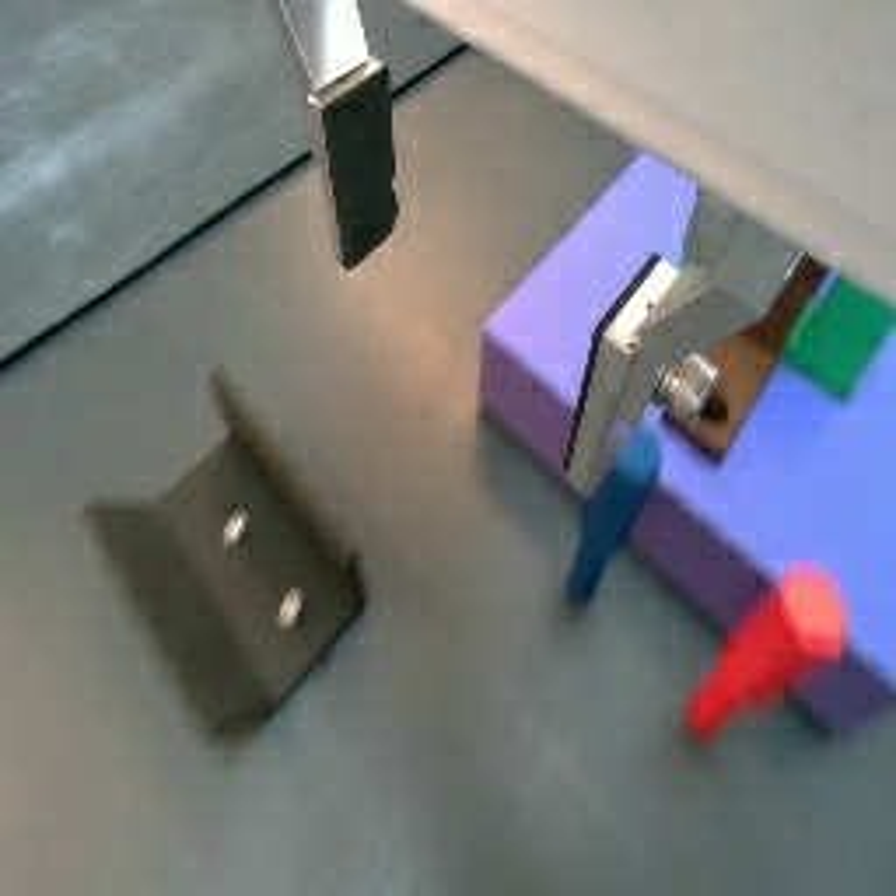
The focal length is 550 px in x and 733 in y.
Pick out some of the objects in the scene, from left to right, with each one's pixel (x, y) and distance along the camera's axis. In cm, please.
1. black metal bracket: [243, 579]; 29.2 cm
2. brown block: [747, 362]; 28.2 cm
3. red plastic peg: [799, 628]; 18.3 cm
4. purple box: [810, 477]; 26.3 cm
5. green block: [838, 337]; 27.1 cm

